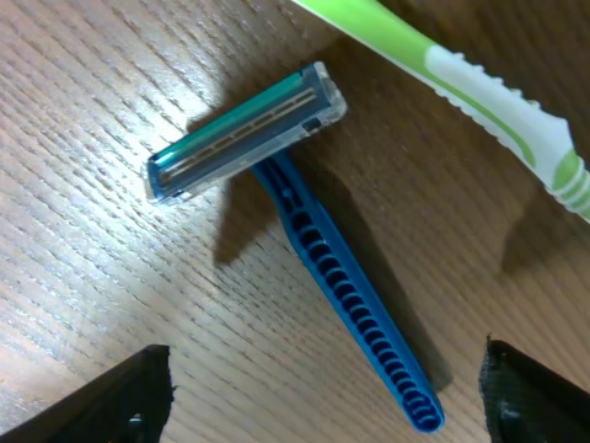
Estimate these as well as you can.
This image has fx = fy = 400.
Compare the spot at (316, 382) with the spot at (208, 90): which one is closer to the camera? The spot at (208, 90), it seems.
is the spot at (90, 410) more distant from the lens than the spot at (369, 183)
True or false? False
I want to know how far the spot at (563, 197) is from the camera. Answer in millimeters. Estimated at 87 millimeters.
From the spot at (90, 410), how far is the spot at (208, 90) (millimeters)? Just about 68 millimeters.
